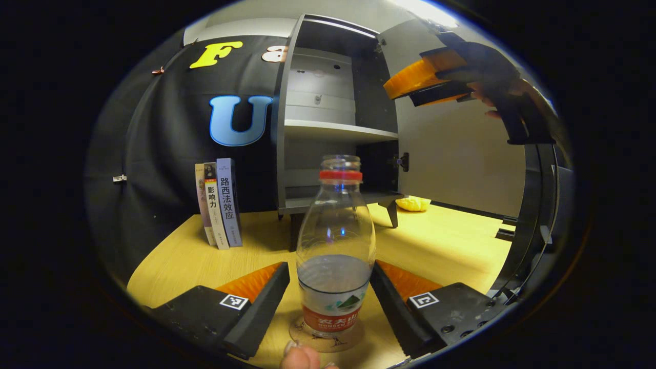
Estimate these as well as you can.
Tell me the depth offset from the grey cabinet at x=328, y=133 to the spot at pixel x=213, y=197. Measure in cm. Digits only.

-9

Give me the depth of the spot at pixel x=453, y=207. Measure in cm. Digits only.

85

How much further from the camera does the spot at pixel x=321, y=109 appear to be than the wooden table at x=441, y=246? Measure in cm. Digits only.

26

